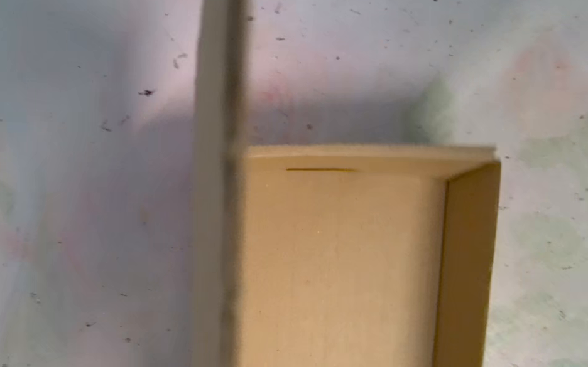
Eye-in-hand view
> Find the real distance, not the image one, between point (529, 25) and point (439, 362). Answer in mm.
About 180 millimeters.
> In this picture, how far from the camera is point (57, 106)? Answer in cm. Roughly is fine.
About 24 centimeters.
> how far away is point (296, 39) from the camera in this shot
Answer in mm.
About 265 millimeters.
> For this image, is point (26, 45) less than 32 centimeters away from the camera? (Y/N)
Y.
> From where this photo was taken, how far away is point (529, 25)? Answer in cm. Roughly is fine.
About 29 centimeters.
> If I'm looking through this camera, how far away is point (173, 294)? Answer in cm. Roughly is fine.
About 24 centimeters.
